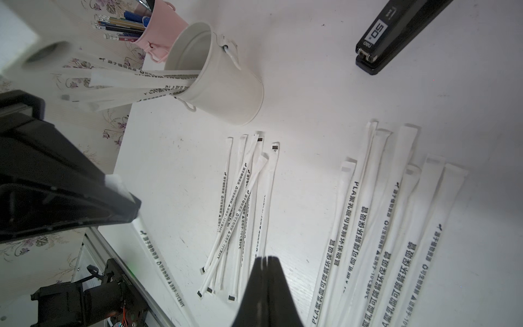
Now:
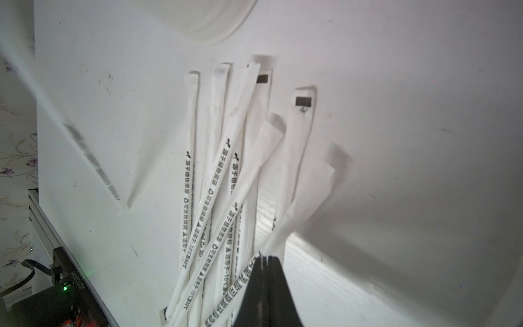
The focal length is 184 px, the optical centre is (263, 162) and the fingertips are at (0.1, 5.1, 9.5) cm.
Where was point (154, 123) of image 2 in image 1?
[207, 161]
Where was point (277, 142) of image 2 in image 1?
[265, 163]
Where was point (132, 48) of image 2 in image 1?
[197, 127]
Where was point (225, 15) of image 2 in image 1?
[246, 117]
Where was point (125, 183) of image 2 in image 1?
[183, 196]
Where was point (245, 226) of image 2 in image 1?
[252, 202]
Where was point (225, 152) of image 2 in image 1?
[244, 168]
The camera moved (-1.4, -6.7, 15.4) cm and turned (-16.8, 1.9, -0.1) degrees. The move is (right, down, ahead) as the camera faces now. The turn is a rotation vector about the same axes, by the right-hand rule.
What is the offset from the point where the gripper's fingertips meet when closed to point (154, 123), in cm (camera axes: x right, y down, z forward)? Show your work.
Match in image 1: (207, 161)
Lens distortion: small
With the camera's turn undone = (207, 161) rotated by (16.8, -1.9, 0.1) degrees = (197, 105)
Disparity in x = 197 - 154 = 43 px
Pixels from centre = 197 - 263 = -66 px
Depth = (focal length * move right - pixels from centre * move ahead) / disparity = (184 * (-1.4) - (-66) * 15.4) / 43 = (-257.6 - (-1016.4)) / 43 = 758.8 / 43 = 17.6 cm
Right of the camera: about -10.4 cm
Down from the camera: about -3.5 cm
Offset = (right, down, depth) - fingertips = (-10.4, -3.5, 17.6) - (0.1, 5.1, 9.5) = (-10.5, -8.6, 8.1) cm
Between the fingers? no
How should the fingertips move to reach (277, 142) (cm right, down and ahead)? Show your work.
Match in image 1: (265, 163)
Lens distortion: small
With the camera's turn undone = (265, 163) rotated by (16.8, -1.9, 0.1) degrees = (259, 108)
Disparity in y = 108 - 142 = -34 px
Pixels from centre = 108 - 162 = -54 px
Depth = (focal length * move down - pixels from centre * move ahead) / disparity = (184 * (-6.7) - (-54) * 15.4) / (-34) = (-1232.8 - (-831.6)) / (-34) = -401.2 / (-34) = 11.8 cm
Right of the camera = (x - centre x) * depth / focal length = (277 - 263) * 11.8 / 184 = 0.9 cm
Down from the camera = (y - centre y) * depth / focal length = (142 - 162) * 11.8 / 184 = -1.3 cm
Offset = (right, down, depth) - fingertips = (0.9, -1.3, 11.8) - (0.1, 5.1, 9.5) = (0.8, -6.4, 2.3) cm
Between the fingers? no
